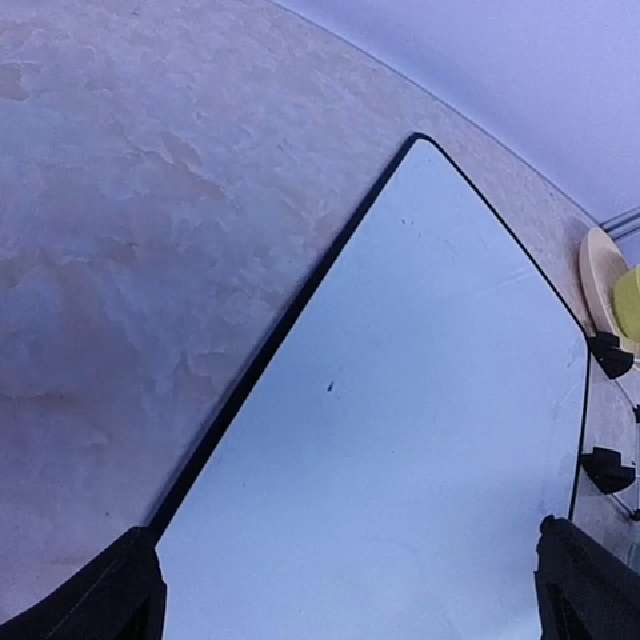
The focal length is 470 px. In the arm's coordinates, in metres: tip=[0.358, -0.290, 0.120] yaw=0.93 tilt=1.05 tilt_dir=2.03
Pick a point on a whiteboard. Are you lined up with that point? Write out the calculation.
Whiteboard: pixel (370, 500)
Spot straight below the gripper: (181, 535)
Gap right in the picture ≈ 0.100 m
Gap up in the picture ≈ 0.020 m
Picture right, in the arm's axes = (cos(yaw), sin(yaw)) = (cos(0.93), sin(0.93)) = (0.598, 0.802)
Picture up, in the arm's axes = (-sin(yaw), cos(yaw)) = (-0.802, 0.598)
Move = gap right * picture right + gap up * picture up = 0.100 * (0.598, 0.802) + 0.020 * (-0.802, 0.598) = (0.044, 0.092) m
New position = tip + move = (0.358, -0.290) + (0.044, 0.092) = (0.402, -0.198) m
Distance to move = sqrt(0.044^2 + 0.092^2) = 0.102 m
Lined up (within 0.02 m)? 0.102 >= 0.02, so no
